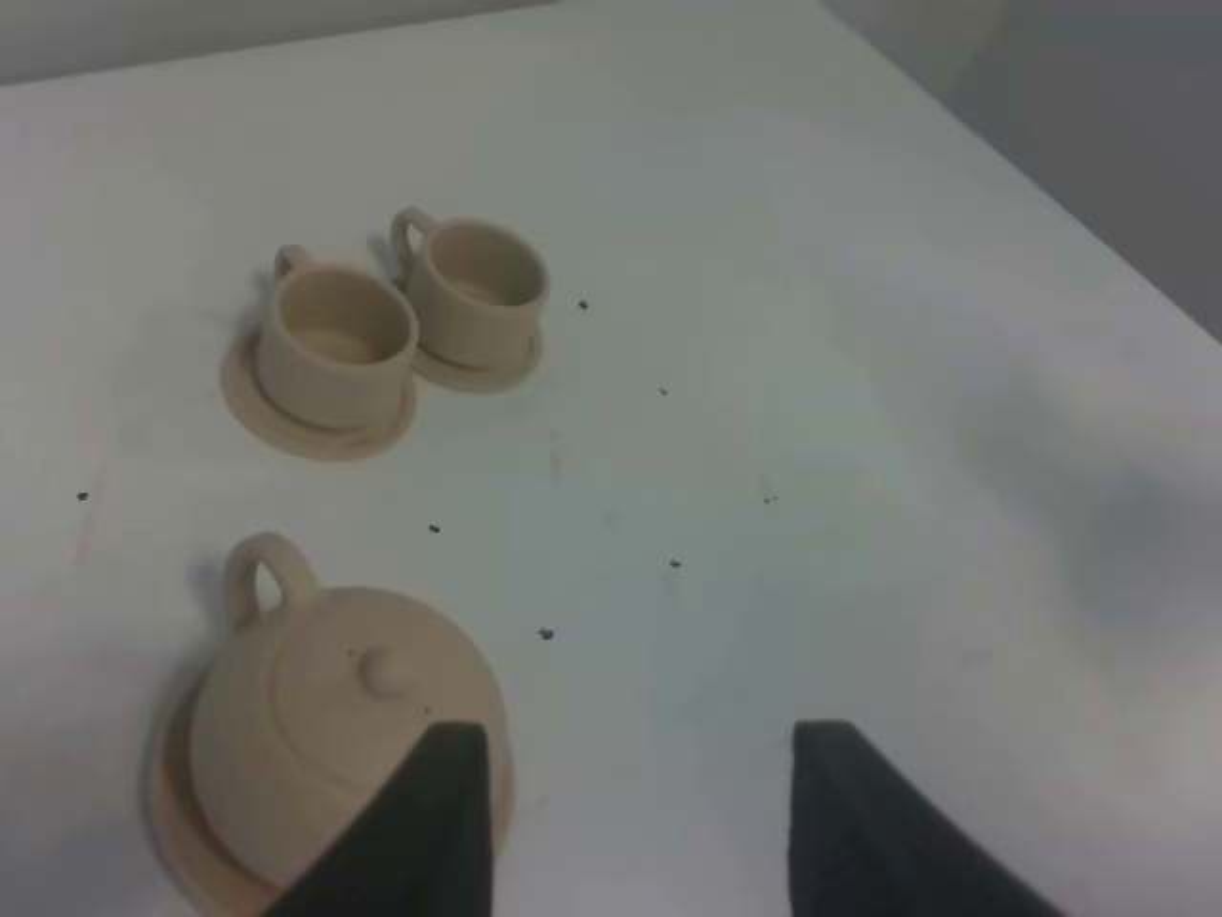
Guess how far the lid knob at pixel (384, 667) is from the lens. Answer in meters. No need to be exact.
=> approx. 0.31 meters
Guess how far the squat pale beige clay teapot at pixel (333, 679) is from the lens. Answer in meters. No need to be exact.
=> approx. 0.31 meters
